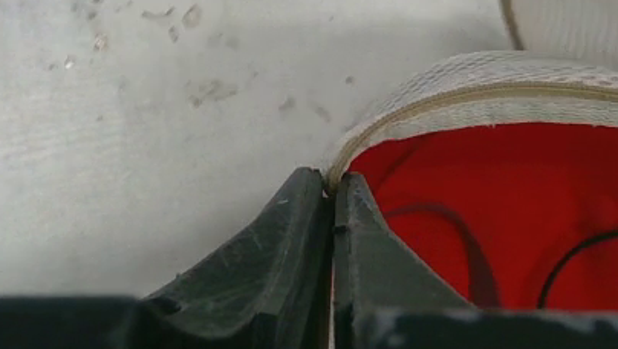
what depth is point 352,302 at
A: 78 millimeters B: 50 millimeters C: 122 millimeters
Answer: A
How far into the scene is point 75,146, counting from the camera?
A: 262 millimeters B: 149 millimeters
Answer: A
Find the real distance, not the image one, between point 352,302 and point 75,146.
A: 208 millimeters B: 451 millimeters
Answer: A
How far away does point 328,138 sit from the point where this was shot?
A: 158 millimeters B: 564 millimeters C: 299 millimeters D: 1065 millimeters
Answer: C
In this picture, how far from the camera is point 52,28?
A: 141 millimeters B: 259 millimeters
Answer: B
From where this photo was taken, how far away is point 165,176?
A: 765 millimeters B: 273 millimeters C: 457 millimeters D: 163 millimeters
Answer: B
Please tell me the depth of point 45,43 as seen from the camera.
A: 516 millimeters B: 728 millimeters C: 365 millimeters D: 258 millimeters
Answer: D
